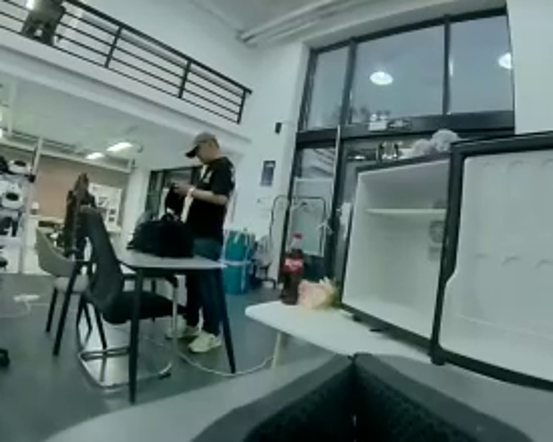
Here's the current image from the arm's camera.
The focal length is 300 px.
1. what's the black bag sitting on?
the black bag is on top of the table in front of the man in the cap.
2. Please determine how far apart the bottle at (290, 272) and the spot at (202, 234) are. Use meters. Number only.
1.49
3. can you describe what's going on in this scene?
it's a big indoor space with white walls, tall dark-framed windows and a railed upper level. a person in a cap and dark t-shirt stands at a table with chairs around it, looking down at something in their hands. on the right there's an open, mostly empty fridge-like box, with a bottle of dark drink on a white table beside it.
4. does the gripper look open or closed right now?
looks closed, or nearly so
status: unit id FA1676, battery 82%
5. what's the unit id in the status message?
FA1676
